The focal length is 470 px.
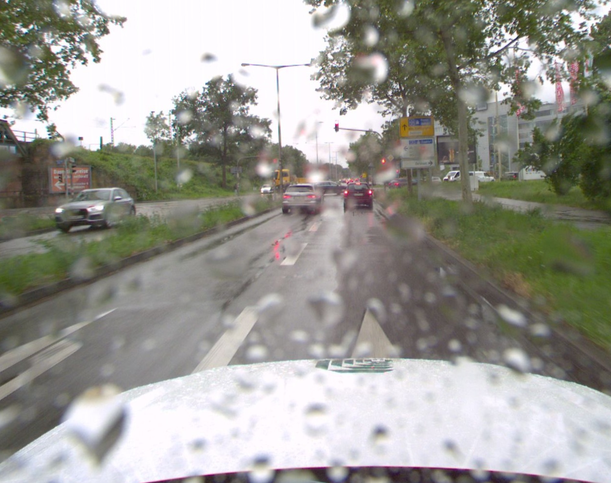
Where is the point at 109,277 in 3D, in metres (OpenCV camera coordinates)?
(-3.14, 0.53, 8.11)

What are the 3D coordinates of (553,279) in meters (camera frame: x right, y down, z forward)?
(2.82, 0.42, 5.18)

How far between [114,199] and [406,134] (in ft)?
50.4

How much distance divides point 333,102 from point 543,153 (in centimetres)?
1211

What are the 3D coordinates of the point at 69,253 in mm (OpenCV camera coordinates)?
(-3670, 146, 7891)

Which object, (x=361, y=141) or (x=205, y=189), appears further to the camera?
(x=205, y=189)

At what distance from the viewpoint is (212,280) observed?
7.62 meters

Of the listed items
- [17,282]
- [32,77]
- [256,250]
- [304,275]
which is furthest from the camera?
[32,77]

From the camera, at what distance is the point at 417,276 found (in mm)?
26737

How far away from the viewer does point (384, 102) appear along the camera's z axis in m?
29.8

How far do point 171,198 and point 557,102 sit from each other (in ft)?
143

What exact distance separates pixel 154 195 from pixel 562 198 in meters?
46.2

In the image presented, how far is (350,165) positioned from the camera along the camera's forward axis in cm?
2664

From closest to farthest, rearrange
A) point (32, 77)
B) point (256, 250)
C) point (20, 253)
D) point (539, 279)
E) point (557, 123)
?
1. point (539, 279)
2. point (20, 253)
3. point (256, 250)
4. point (32, 77)
5. point (557, 123)

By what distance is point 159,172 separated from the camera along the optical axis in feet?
220

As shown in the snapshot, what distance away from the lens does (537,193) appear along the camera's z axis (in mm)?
26536

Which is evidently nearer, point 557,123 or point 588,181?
point 588,181

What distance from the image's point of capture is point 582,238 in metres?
6.25

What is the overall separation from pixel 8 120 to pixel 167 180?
1710 inches

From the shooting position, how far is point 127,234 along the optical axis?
11.7 meters

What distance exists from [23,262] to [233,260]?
11.3ft

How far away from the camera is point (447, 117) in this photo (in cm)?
2516

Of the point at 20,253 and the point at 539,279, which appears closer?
the point at 539,279
